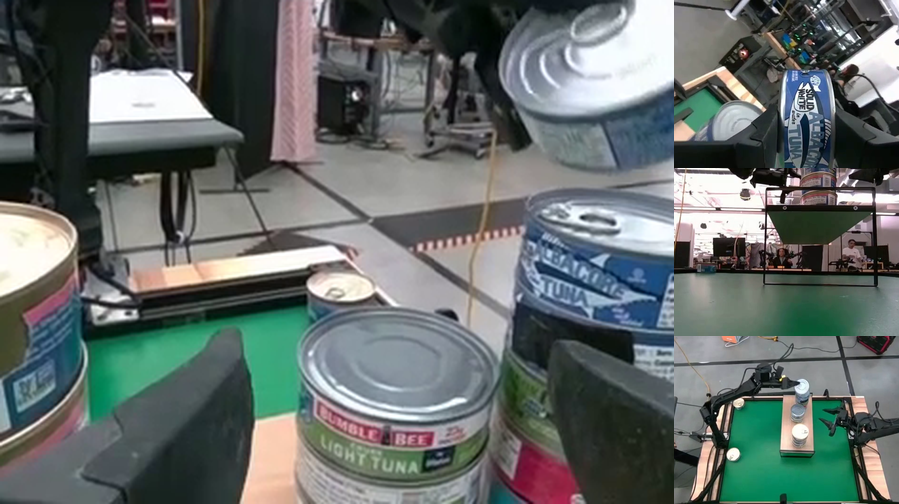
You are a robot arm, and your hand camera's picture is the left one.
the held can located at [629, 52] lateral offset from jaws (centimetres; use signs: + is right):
9
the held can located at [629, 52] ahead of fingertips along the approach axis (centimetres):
14
